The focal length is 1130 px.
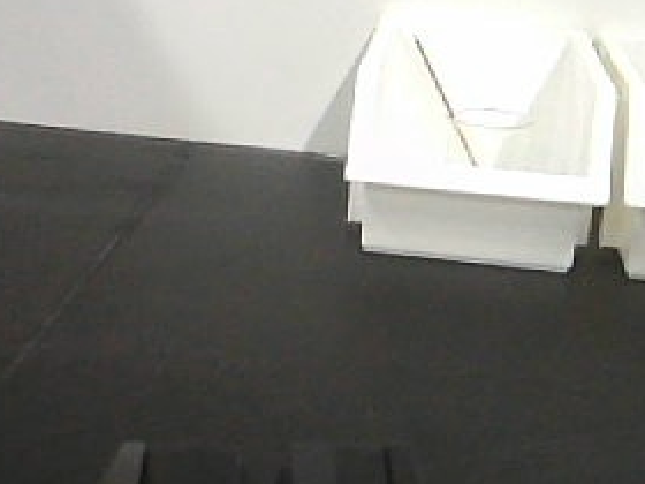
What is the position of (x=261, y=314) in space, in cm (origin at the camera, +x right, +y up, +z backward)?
(-3.3, -3.9, -61.6)

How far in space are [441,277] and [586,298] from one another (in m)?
0.08

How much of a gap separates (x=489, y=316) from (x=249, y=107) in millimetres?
344

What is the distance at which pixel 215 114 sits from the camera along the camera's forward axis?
913mm

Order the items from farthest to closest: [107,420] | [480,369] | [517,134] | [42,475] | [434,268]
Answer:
[517,134] > [434,268] > [480,369] > [107,420] > [42,475]

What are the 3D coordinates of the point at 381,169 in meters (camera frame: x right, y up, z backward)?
(0.035, 0.044, -0.675)

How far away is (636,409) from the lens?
54.9 centimetres

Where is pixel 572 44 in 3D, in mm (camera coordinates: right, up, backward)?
(181, 143, -831)

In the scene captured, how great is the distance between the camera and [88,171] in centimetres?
83.0

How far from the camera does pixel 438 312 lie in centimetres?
63.5

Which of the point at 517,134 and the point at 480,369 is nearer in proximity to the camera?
the point at 480,369

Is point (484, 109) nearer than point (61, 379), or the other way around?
point (61, 379)

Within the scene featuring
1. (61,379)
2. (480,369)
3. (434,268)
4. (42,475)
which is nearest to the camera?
(42,475)

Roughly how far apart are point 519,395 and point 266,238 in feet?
0.76

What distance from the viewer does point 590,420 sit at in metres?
0.53

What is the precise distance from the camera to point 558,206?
674 millimetres

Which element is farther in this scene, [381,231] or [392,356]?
[381,231]

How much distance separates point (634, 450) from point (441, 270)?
0.687ft

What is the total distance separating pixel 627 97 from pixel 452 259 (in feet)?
0.47

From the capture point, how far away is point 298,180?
0.84 meters

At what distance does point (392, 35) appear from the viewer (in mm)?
824

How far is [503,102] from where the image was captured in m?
0.87

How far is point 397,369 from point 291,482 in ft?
1.54
